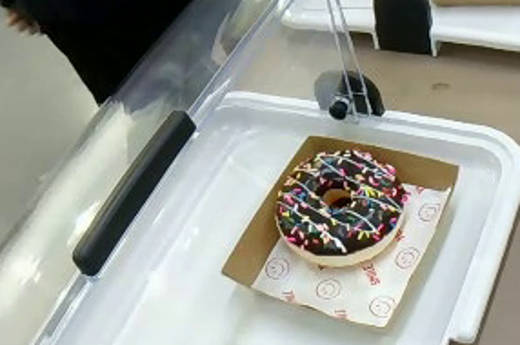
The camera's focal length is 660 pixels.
depth at the sprinkled donut near (x=340, y=202) = 18.5 in.
the sprinkled donut near (x=340, y=202) real width = 3.5 in.
